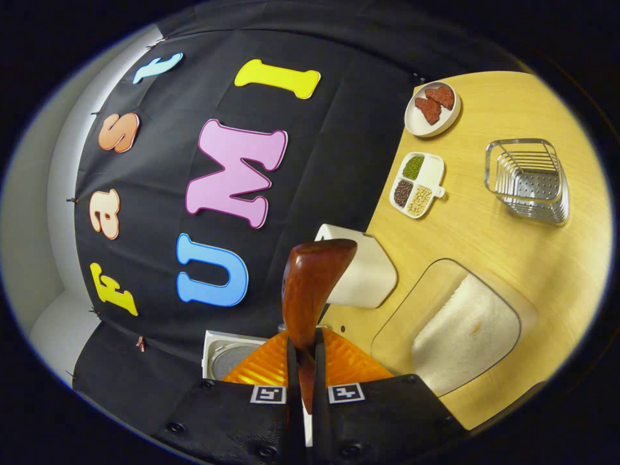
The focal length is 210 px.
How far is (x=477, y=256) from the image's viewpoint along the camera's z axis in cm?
24.3

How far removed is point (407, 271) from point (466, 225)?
7.04 inches

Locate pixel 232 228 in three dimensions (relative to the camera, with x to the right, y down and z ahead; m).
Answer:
(-0.280, -0.018, 0.710)

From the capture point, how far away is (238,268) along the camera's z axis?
74.6 cm

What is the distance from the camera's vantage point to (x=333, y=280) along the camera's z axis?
0.315ft

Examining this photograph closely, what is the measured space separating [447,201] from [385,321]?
0.327m

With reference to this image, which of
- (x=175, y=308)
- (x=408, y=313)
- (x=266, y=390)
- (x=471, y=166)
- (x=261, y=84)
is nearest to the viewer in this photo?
(x=266, y=390)

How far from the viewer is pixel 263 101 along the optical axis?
55.6cm

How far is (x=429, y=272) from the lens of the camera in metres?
0.343

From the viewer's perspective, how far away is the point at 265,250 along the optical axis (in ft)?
2.444

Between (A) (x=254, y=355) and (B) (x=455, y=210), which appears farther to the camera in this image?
(B) (x=455, y=210)

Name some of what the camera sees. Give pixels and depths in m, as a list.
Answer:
- white toaster (358, 270): 0.400 m
- wooden spoon (312, 287): 0.094 m

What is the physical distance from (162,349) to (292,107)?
4.415 feet

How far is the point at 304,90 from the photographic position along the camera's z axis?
553mm

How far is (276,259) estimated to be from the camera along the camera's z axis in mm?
758

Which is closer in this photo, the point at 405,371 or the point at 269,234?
the point at 405,371

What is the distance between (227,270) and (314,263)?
0.746 metres

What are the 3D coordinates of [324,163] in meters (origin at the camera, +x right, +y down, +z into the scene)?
(0.049, -0.260, 0.656)
